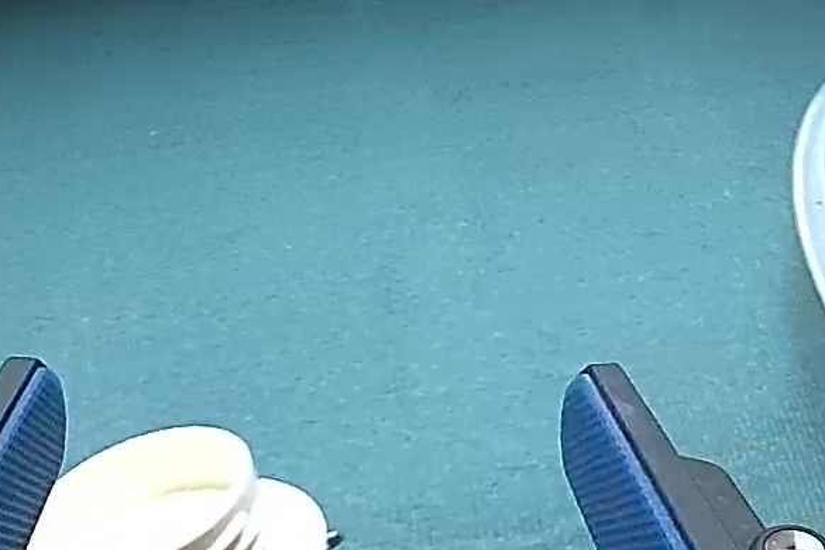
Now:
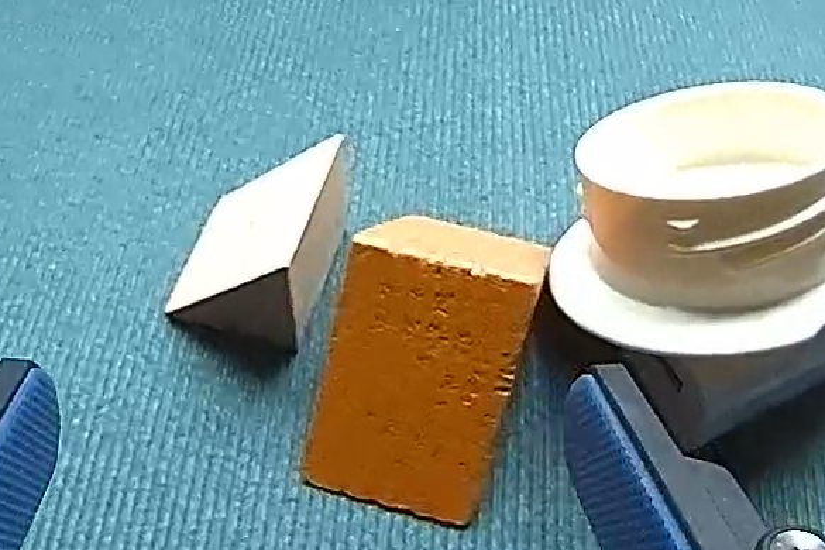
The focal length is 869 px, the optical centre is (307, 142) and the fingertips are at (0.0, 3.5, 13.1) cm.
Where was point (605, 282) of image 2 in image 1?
out of view
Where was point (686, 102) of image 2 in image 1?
[137, 451]
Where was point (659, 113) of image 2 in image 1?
[114, 464]
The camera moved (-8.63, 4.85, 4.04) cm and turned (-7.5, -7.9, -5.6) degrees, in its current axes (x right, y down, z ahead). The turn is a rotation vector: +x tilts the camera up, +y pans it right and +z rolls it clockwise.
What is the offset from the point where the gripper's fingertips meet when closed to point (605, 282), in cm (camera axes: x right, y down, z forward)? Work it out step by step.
Same point in image 1: out of view, so can't triangulate
Depth ≈ 13.9 cm
Right of the camera ≈ 5.0 cm
Down from the camera ≈ 2.4 cm
Offset = (right, down, depth) - fingertips = (5.0, 2.4, 13.9) - (0.0, 3.5, 13.1) = (5.0, -1.1, 0.8) cm
Between the fingers? no
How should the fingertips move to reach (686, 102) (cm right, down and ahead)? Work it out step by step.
Same point in image 1: (137, 451)
Lens distortion: too large to triangulate
Depth ≈ 15.0 cm
Right of the camera ≈ 7.0 cm
Down from the camera ≈ -0.8 cm
Offset = (right, down, depth) - fingertips = (7.0, -0.8, 15.0) - (0.0, 3.5, 13.1) = (7.0, -4.3, 1.9) cm
Between the fingers? no
